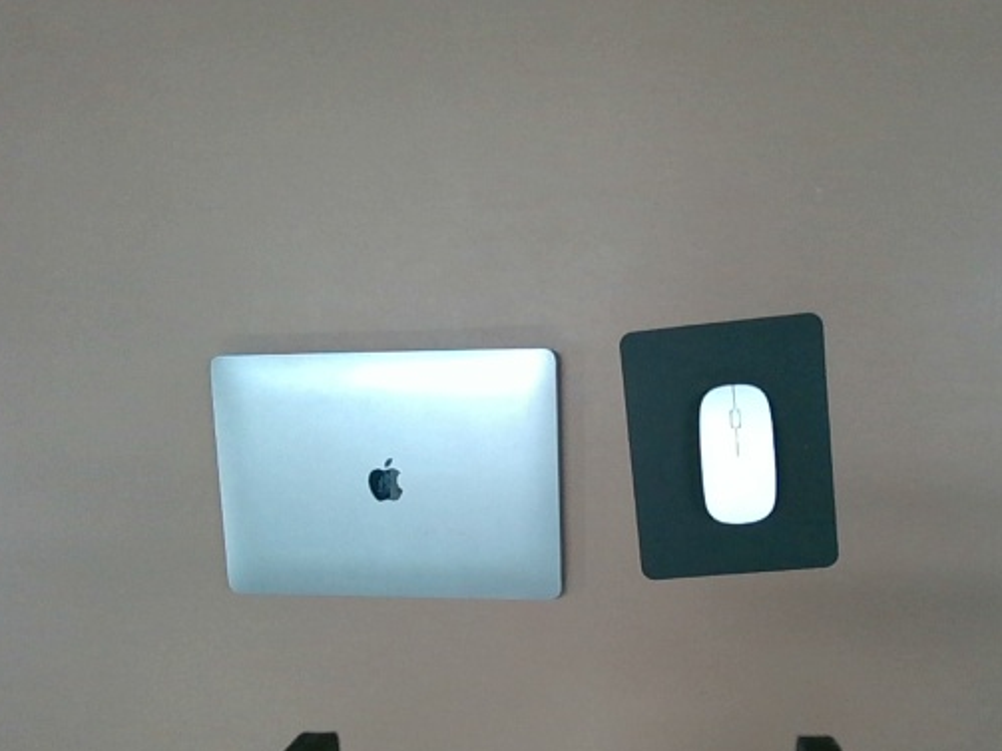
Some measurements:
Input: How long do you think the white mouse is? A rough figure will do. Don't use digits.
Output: Four inches.
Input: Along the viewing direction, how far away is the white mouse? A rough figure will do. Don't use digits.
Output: Twenty-five inches.
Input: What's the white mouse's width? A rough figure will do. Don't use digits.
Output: Two inches.
